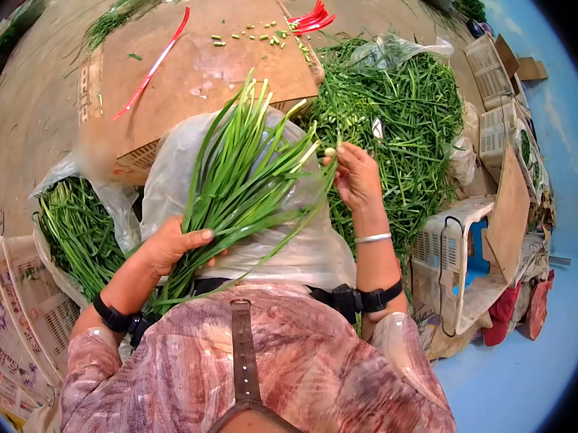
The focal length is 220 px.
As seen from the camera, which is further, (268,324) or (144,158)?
(144,158)

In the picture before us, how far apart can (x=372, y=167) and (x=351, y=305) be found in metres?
0.226

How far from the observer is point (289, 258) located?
342mm

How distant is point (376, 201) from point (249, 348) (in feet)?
0.866

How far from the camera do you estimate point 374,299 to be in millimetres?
311

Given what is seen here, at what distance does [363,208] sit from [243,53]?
38.6cm

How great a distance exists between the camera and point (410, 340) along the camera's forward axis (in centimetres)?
21.3

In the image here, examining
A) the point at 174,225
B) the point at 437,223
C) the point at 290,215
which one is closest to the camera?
the point at 174,225

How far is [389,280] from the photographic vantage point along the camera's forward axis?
31.4 centimetres

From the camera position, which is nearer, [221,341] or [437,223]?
[221,341]

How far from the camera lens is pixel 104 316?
212 mm

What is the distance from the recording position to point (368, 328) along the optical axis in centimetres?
32.3

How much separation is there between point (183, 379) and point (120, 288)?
17.7 centimetres

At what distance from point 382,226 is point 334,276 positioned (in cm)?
13.1

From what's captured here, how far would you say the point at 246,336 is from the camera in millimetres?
190

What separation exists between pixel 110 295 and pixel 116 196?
0.311 m

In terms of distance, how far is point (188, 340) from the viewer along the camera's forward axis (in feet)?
0.566

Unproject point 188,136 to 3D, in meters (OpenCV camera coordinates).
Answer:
(-0.153, -0.125, 0.302)

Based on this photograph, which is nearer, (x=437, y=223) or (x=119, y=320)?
(x=119, y=320)

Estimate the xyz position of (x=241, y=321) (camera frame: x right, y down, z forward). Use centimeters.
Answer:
(-4.7, 10.8, 20.6)

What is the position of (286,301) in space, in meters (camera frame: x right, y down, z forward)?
(-0.001, 0.098, 0.241)

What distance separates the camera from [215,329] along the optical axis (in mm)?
193

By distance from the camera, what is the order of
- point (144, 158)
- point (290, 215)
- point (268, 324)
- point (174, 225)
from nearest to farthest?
point (268, 324)
point (174, 225)
point (290, 215)
point (144, 158)
